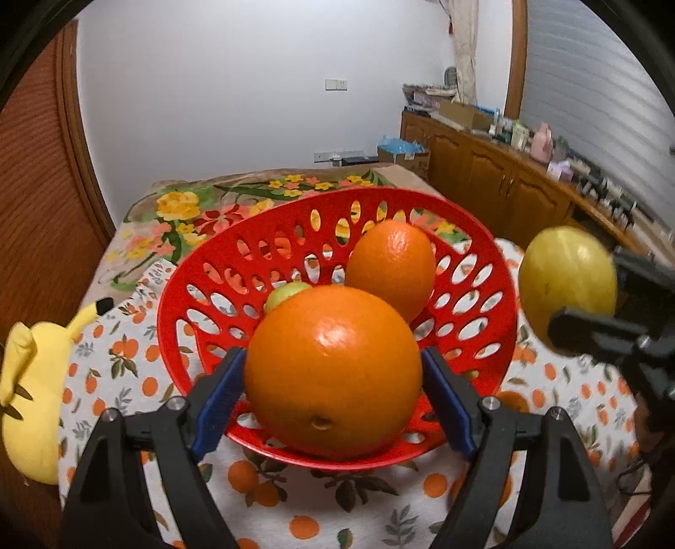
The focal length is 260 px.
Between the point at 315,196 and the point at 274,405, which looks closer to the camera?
the point at 274,405

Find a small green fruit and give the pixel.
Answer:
(285, 294)

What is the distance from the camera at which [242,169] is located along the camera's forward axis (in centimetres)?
180.3

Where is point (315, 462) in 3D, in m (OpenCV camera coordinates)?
(-0.007, 0.070, 0.082)

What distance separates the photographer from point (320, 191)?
107.0 centimetres

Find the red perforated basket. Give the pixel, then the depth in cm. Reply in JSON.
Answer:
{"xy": [498, 321], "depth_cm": 15.4}

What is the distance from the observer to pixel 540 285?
3.58 inches

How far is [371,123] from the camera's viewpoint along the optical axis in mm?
1842

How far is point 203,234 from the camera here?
2.738 ft

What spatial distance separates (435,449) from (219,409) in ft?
0.556

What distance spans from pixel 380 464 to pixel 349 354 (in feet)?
0.170

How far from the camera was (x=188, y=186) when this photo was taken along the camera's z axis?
3.305 ft

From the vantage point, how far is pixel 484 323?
0.248 meters

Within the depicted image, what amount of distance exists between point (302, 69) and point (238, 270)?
190.0 cm

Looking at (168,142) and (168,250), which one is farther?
(168,142)

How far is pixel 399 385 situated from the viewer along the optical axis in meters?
0.082

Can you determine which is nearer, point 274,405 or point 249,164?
point 274,405

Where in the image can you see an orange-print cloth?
[118,380]

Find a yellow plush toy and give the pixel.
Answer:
[34, 380]

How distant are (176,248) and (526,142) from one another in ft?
6.221

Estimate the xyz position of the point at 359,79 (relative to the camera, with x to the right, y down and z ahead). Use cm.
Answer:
(19.0, -153.7, 154.1)
